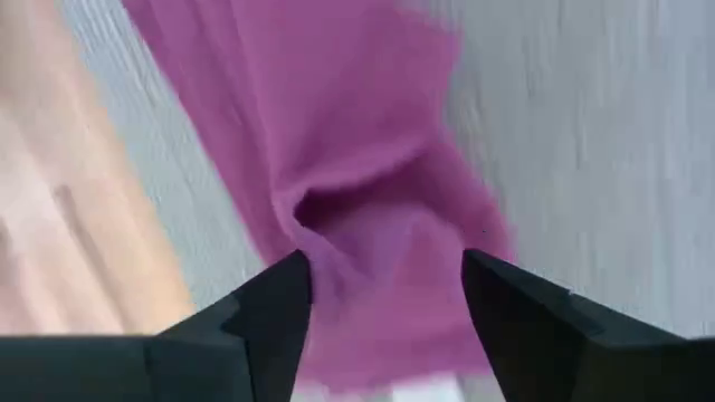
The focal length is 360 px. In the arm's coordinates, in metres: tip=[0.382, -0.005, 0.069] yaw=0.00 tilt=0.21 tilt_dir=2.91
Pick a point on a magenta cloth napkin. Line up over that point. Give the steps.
Magenta cloth napkin: at (308, 78)
Where the gripper would land: (407, 217)
Offset right in the picture ≈ -0.042 m
Offset up in the picture ≈ 0.057 m
Picture right, in the arm's axes = (cos(yaw), sin(yaw)) = (cos(0.00), sin(0.00)) = (1.000, 0.000)
Picture up, in the arm's axes = (-sin(yaw), cos(yaw)) = (0.000, 1.000)
Move = offset right × picture right + offset up × picture up = -0.042 × (1.000, 0.000) + 0.057 × (0.000, 1.000) = (-0.042, 0.057) m
Goal = tip + move = (0.382, -0.005) + (-0.042, 0.057) = (0.340, 0.052) m
Length of the move = √((-0.042)² + 0.057²) = 0.071 m
Lined up already (within 0.02 m)? 0.071 ≥ 0.02, so no
